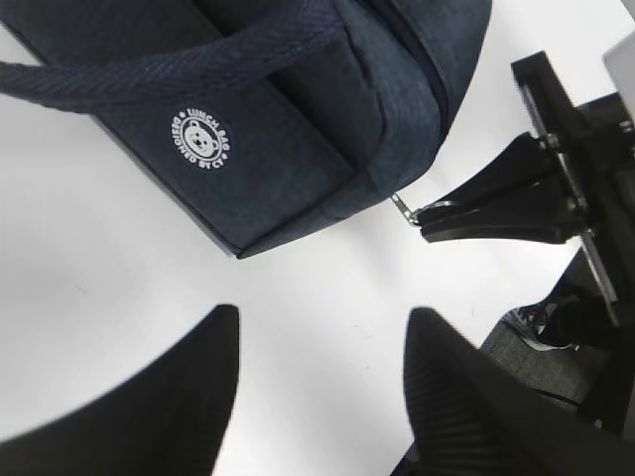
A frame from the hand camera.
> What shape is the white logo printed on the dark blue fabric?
The logo is round.
> Range to the surface at (473, 378)? I need it in cm.
Somewhere near 8.5 cm.
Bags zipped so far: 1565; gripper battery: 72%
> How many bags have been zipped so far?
1565 bags
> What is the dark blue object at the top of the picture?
It is a fabric lunch bag with a strap.
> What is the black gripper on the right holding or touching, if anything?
A zipper pull
